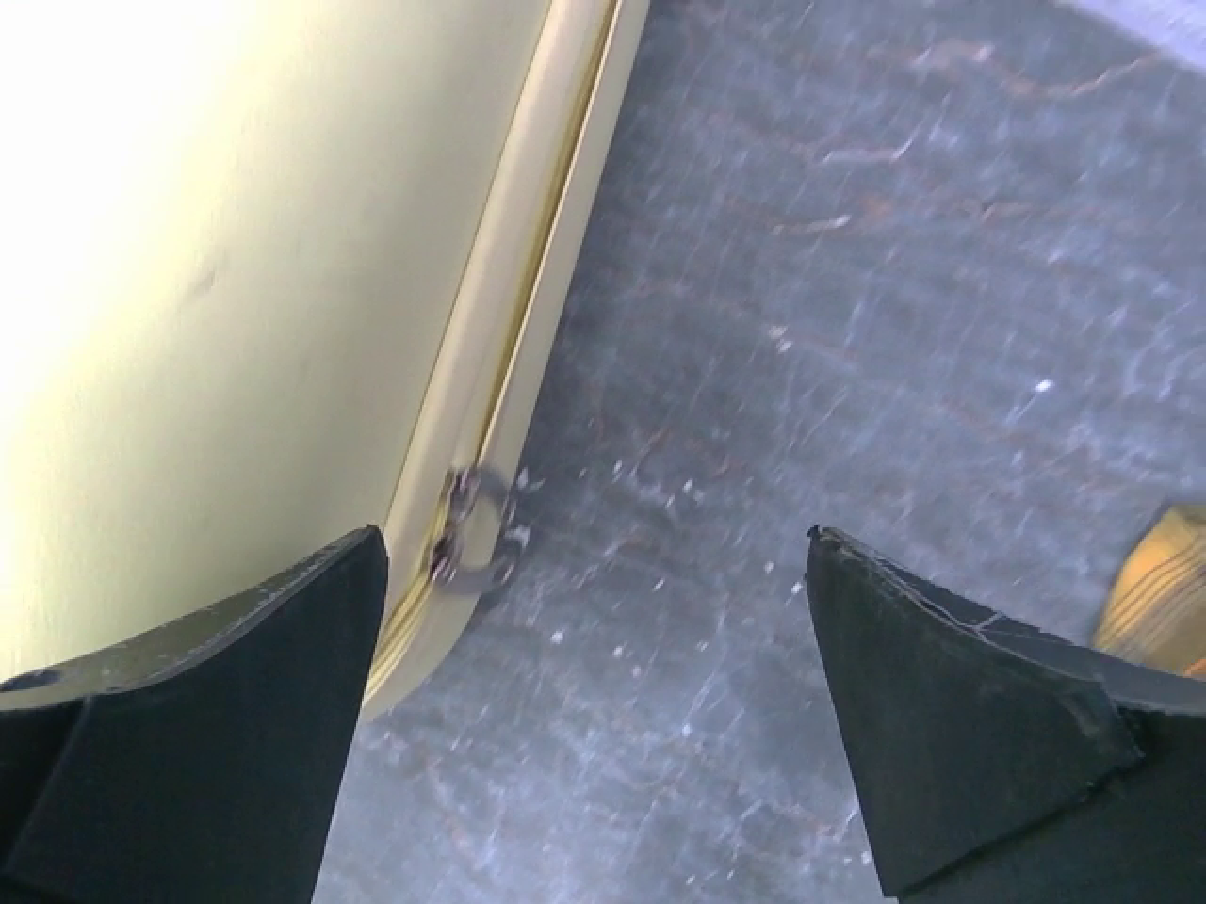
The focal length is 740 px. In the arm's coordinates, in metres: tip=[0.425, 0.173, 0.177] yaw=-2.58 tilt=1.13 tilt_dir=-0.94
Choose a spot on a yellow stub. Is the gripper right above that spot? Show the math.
Yellow stub: pixel (1154, 626)
Going straight down, the gripper lands at: (647, 586)
Offset right in the image ≈ 0.189 m
Offset up in the image ≈ -0.016 m
Image right, in the arm's axes = (cos(yaw), sin(yaw)) = (cos(-2.58), sin(-2.58)) = (-0.846, -0.533)
Image up, in the arm's axes = (-sin(yaw), cos(yaw)) = (0.533, -0.846)
Move = offset right * image right + offset up * image up = 0.189 * (-0.846, -0.533) + (-0.016) * (0.533, -0.846) = (-0.168, -0.087) m
New position = tip + move = (0.425, 0.173) + (-0.168, -0.087) = (0.257, 0.086) m
Length of the move = sqrt((-0.168)^2 + (-0.087)^2) = 0.189 m
Lined up (within 0.02 m)? 0.189 >= 0.02, so no
